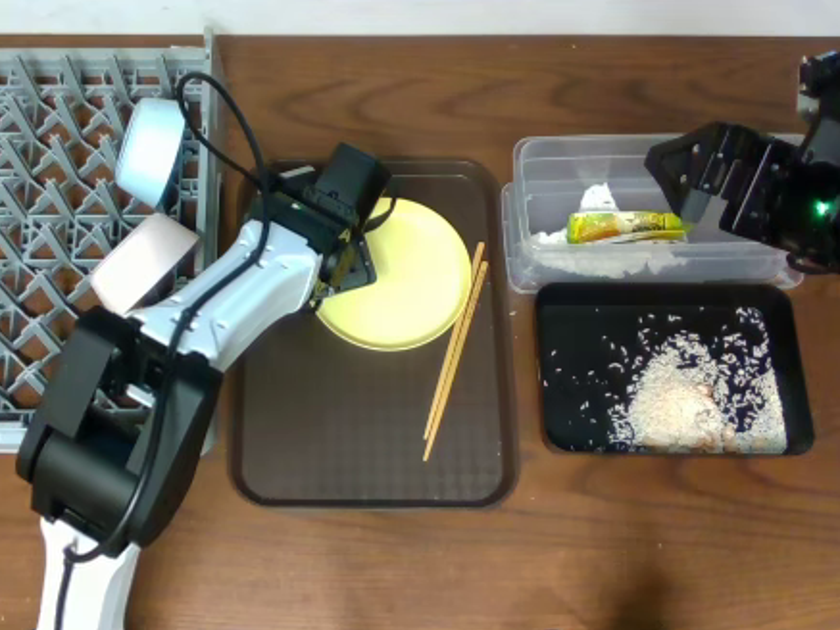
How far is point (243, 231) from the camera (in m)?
0.643
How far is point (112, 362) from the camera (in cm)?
54.2
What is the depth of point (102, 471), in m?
0.516
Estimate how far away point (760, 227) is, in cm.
58.9
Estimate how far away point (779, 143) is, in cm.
56.6
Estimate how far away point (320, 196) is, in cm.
73.1
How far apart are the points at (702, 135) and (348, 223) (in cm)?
27.0
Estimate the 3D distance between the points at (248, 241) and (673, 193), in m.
0.298
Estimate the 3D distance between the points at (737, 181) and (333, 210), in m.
0.320
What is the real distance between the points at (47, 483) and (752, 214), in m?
0.486
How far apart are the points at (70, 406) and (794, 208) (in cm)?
47.3
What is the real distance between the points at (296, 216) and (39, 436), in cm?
26.5
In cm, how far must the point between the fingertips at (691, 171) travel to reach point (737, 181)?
4.7
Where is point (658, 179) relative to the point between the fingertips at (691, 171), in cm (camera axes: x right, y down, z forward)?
-4.3, 1.4, -4.3
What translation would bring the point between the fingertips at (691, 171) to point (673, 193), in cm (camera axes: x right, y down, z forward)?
-4.3, 2.8, -6.9
